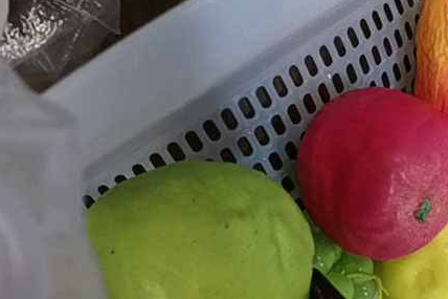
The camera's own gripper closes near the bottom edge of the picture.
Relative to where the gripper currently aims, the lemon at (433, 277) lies 130mm right and 56mm down.
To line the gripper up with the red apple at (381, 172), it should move 67mm right and 20mm up.
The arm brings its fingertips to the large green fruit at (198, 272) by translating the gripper 1mm right, 25mm up and 12mm back.
